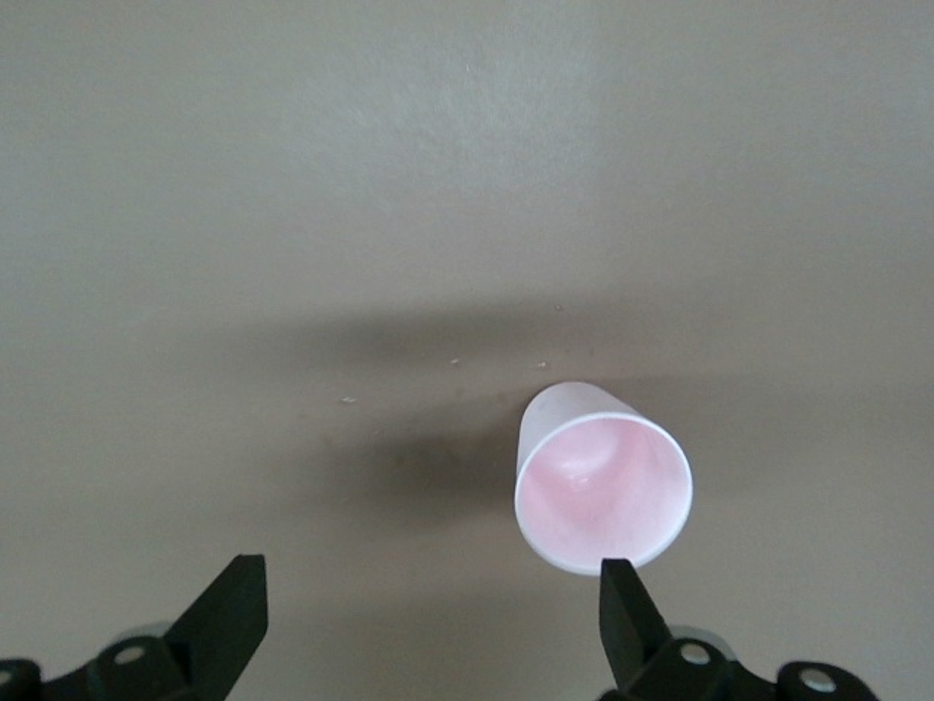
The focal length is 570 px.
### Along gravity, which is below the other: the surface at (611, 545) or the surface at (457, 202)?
the surface at (457, 202)

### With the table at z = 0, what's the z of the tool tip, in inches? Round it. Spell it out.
six inches

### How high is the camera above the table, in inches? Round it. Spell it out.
twelve inches

